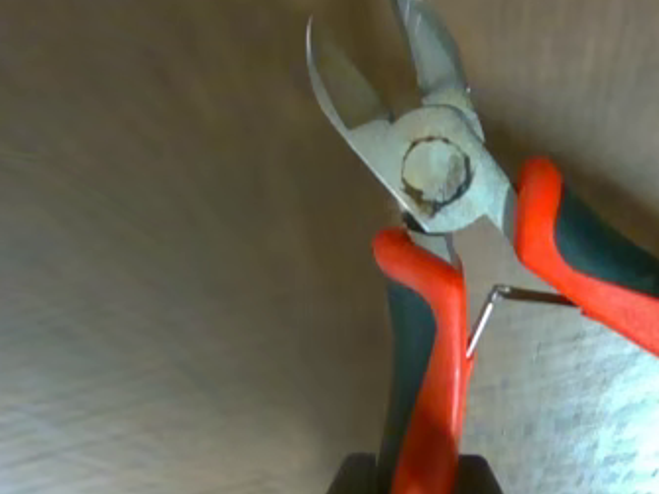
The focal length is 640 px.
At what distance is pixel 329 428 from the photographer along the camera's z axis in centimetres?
11.5

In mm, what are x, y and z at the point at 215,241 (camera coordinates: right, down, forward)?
(-18, -1, 109)

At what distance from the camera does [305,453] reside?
0.384 ft

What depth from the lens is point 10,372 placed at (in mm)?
119

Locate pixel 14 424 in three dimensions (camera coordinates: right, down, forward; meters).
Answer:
(-0.056, 0.032, 0.121)

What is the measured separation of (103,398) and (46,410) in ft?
0.035

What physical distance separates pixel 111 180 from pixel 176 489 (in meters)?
0.058

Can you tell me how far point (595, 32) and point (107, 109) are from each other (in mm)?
77

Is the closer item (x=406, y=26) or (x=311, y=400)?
(x=406, y=26)

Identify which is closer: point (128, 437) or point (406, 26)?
point (406, 26)

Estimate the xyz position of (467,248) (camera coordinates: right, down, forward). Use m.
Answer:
(0.023, 0.000, 0.103)

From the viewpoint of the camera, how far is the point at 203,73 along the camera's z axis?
0.335 feet

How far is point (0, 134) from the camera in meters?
0.108

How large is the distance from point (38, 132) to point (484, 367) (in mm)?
83

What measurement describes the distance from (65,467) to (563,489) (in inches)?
3.61

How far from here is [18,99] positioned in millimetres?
106

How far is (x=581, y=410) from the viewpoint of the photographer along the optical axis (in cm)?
11.0

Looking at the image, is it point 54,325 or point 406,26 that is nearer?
point 406,26

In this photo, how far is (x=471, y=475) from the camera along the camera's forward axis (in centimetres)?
8.1

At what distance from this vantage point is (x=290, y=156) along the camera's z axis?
10.4 cm

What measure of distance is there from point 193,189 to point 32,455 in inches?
2.33
